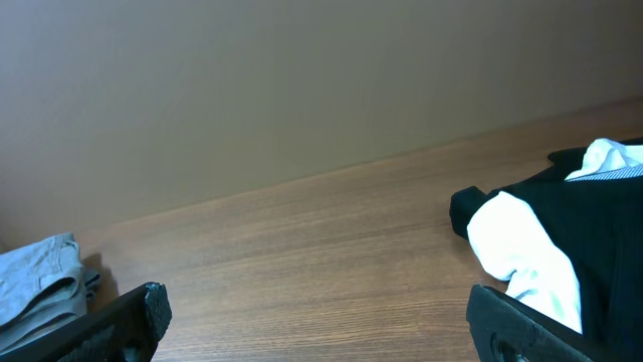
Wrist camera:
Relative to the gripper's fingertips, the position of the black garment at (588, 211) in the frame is higher.
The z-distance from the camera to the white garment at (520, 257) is 28.3 cm.
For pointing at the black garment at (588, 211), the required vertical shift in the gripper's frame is down.
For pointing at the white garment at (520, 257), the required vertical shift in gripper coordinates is down.
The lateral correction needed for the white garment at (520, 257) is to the right.
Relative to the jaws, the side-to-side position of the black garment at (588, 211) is 26.6 cm right.
